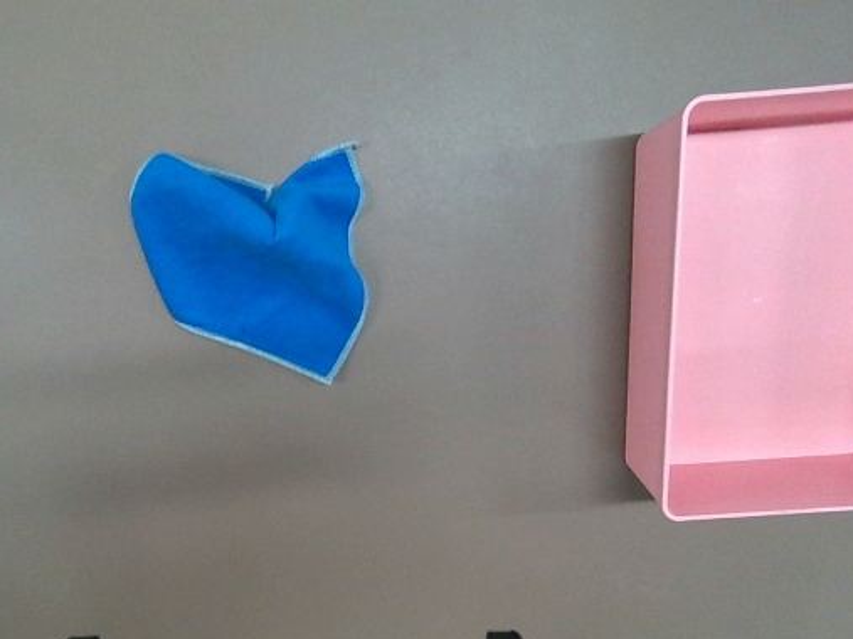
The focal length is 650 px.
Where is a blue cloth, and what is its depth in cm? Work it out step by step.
Position in the image: (253, 264)
Edge pixels: (151, 272), (354, 263)
Size in the image = sqrt((354 - 151)^2 + (272 - 263)^2) = 203 px
Real size ≈ 17.9 cm
Depth = focal length * real size / size in the image = 650 * 17.9 / 203 = 57.3 cm
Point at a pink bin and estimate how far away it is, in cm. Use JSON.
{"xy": [752, 242], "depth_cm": 56.5}
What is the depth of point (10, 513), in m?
0.65
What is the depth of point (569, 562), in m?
0.65
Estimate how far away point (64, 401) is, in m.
0.62
